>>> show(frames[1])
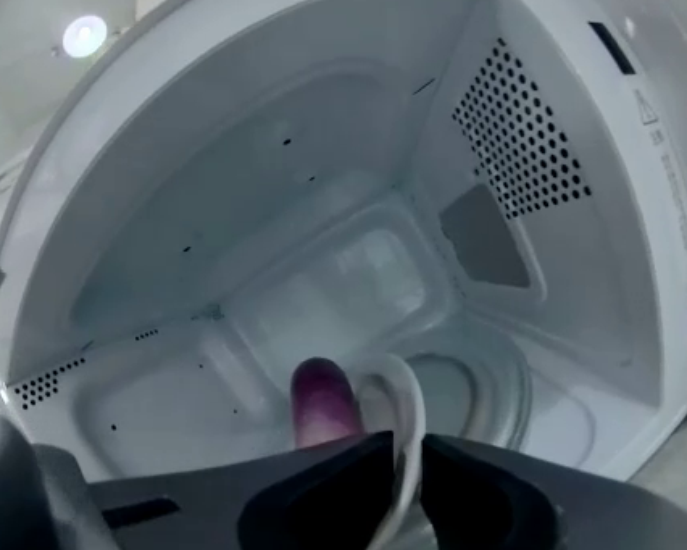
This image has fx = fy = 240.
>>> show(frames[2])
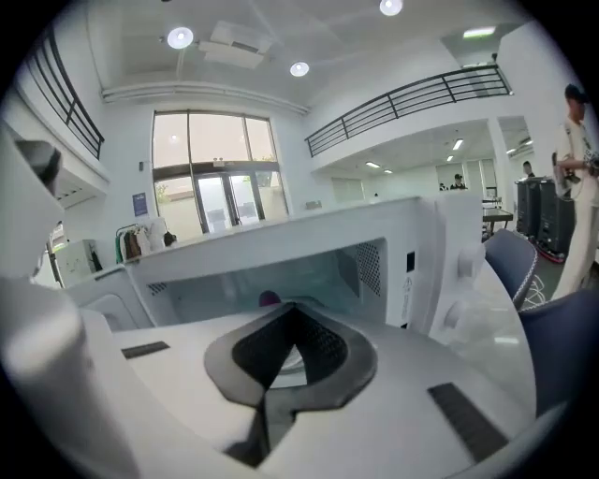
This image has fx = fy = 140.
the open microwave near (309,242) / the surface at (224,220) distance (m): 3.647
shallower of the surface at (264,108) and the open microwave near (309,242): open microwave near (309,242)
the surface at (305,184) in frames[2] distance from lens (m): 4.406
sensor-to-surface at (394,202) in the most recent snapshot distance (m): 0.116
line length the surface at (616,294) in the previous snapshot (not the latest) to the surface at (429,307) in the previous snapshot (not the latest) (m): 0.235
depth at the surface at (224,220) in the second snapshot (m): 3.234
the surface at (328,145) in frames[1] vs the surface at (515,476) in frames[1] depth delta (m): 0.132
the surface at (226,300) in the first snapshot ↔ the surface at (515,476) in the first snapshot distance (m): 0.346
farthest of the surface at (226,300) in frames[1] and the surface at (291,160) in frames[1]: surface at (226,300) in frames[1]
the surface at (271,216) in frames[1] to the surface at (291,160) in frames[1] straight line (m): 0.082
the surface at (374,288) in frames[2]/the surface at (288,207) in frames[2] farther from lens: surface at (288,207) in frames[2]
